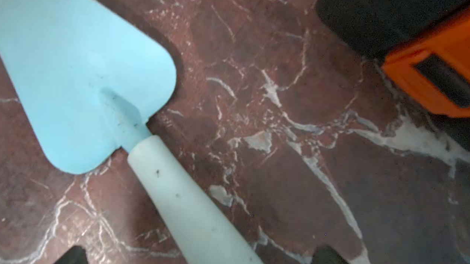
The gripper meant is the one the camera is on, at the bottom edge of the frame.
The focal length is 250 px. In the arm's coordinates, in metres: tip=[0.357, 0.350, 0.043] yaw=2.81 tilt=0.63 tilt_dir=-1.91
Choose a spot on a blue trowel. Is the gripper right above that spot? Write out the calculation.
Blue trowel: at (79, 69)
Going straight down, the gripper lands at: (200, 258)
Offset right in the image ≈ -0.063 m
Offset up in the image ≈ 0.077 m
Image right, in the arm's axes = (cos(yaw), sin(yaw)) = (cos(2.81), sin(2.81)) = (-0.946, 0.326)
Image up, in the arm's axes = (-sin(yaw), cos(yaw)) = (-0.326, -0.946)
Move = offset right × image right + offset up × image up = -0.063 × (-0.946, 0.326) + 0.077 × (-0.326, -0.946) = (0.034, -0.093) m
Target = tip + move = (0.357, 0.350) + (0.034, -0.093) = (0.391, 0.257) m
Distance to move = √(0.034² + (-0.093)²) = 0.099 m
Lined up (within 0.02 m)? 0.099 ≥ 0.02, so no
